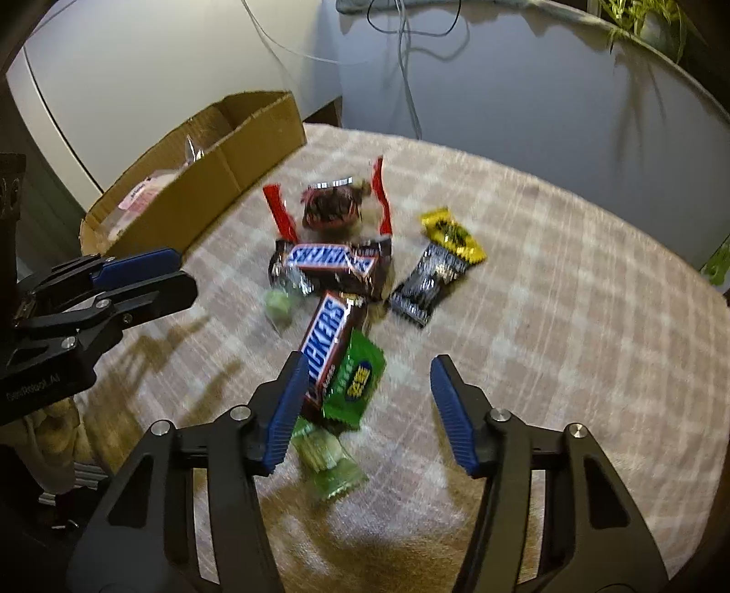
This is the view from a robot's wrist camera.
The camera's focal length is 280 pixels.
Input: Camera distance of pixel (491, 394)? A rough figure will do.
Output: 13 cm
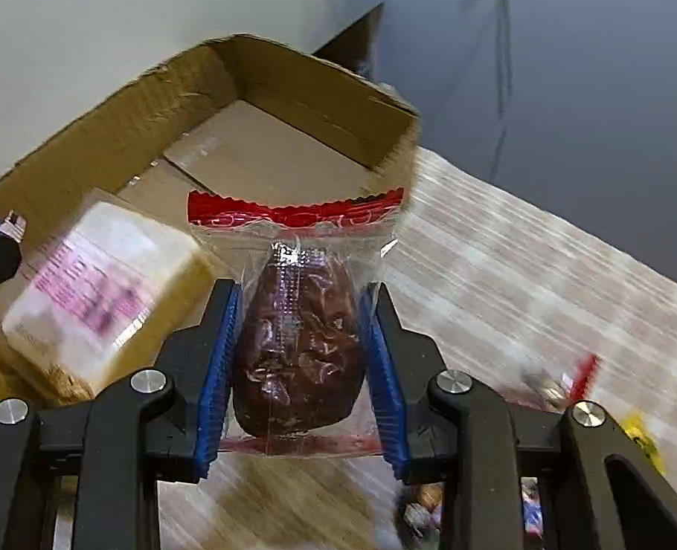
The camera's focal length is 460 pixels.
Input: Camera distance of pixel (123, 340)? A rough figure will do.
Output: 19 cm
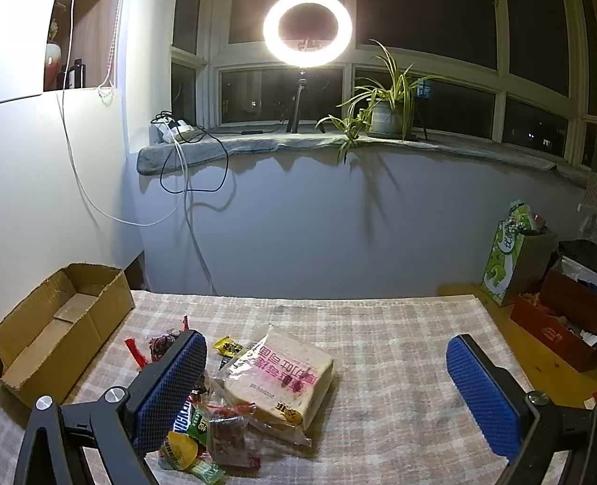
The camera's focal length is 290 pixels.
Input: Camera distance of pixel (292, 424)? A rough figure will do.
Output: 20 cm
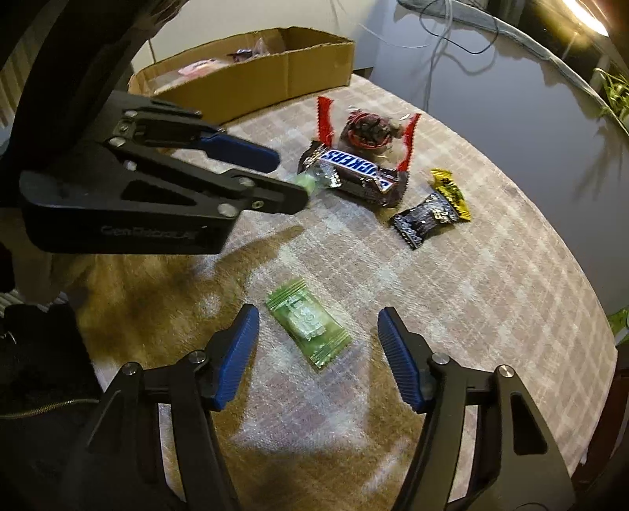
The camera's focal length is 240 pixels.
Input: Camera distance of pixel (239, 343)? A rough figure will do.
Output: 9 cm
